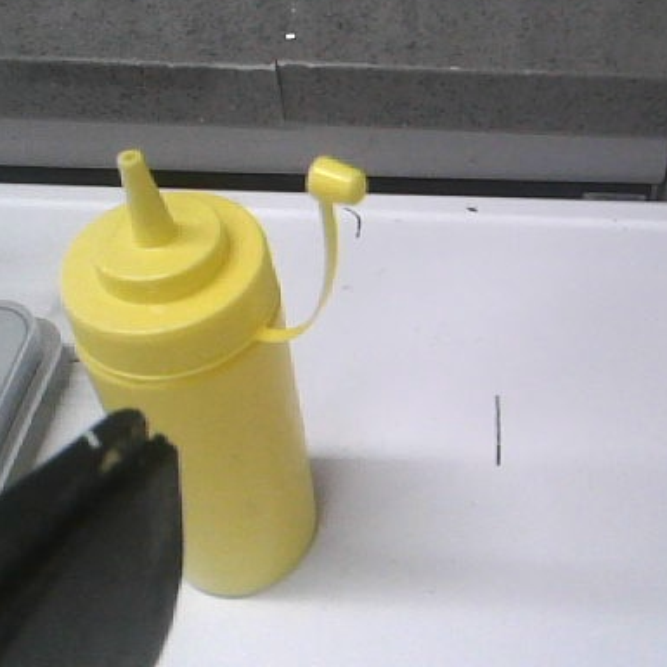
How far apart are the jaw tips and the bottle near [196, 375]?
Roughly 0.149 metres.
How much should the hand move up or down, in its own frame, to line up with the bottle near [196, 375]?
0.055 metres down.
